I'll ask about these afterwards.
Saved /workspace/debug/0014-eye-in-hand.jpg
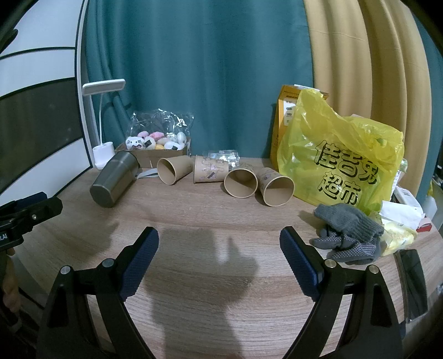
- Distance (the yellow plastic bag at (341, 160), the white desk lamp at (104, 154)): 747 millimetres.
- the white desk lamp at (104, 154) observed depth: 536 millimetres.
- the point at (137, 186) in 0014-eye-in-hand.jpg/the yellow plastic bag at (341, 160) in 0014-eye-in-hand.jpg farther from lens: The point at (137, 186) in 0014-eye-in-hand.jpg.
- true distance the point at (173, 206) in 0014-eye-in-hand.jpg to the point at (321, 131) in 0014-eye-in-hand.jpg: 368 millimetres.
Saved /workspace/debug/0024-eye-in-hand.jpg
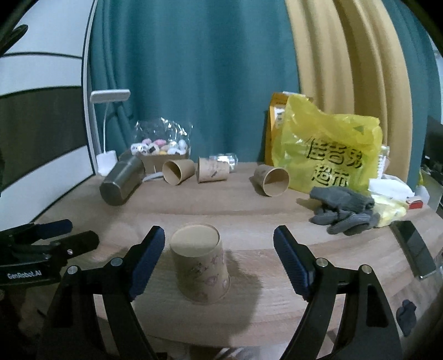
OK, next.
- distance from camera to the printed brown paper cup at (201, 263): 144 millimetres.
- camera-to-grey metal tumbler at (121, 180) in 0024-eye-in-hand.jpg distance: 364 millimetres.
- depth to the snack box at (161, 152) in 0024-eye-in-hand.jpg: 543 millimetres.
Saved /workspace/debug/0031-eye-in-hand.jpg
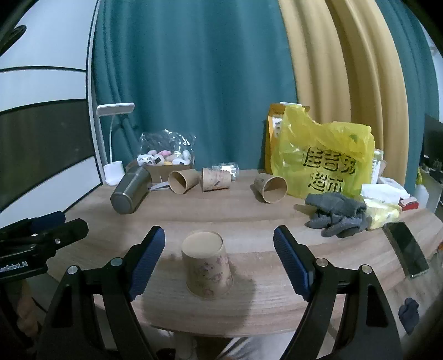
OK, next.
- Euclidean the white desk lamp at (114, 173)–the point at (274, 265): 662 millimetres.
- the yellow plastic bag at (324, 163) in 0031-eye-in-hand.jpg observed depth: 397 millimetres.
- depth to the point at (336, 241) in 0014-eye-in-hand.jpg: 222 millimetres.
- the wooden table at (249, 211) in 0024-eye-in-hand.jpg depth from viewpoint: 345 millimetres.
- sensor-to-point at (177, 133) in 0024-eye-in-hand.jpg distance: 579 millimetres.
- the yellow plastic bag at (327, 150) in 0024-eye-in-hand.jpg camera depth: 374 millimetres.
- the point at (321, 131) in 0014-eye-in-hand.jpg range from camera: 323 millimetres.
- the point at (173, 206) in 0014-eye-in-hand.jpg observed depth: 360 millimetres.
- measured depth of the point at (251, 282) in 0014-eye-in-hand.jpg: 205 millimetres.
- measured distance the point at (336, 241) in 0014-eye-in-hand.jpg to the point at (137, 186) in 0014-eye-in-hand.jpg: 472 millimetres.
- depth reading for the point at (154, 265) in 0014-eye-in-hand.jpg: 227 millimetres.
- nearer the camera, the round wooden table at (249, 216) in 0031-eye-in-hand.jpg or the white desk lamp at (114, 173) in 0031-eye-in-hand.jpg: The round wooden table.
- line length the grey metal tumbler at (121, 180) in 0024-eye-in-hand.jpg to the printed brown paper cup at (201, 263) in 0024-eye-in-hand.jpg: 319 millimetres.
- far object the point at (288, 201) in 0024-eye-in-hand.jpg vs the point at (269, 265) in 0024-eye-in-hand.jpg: The point at (288, 201) in 0024-eye-in-hand.jpg.
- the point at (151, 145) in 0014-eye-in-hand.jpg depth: 492 millimetres.
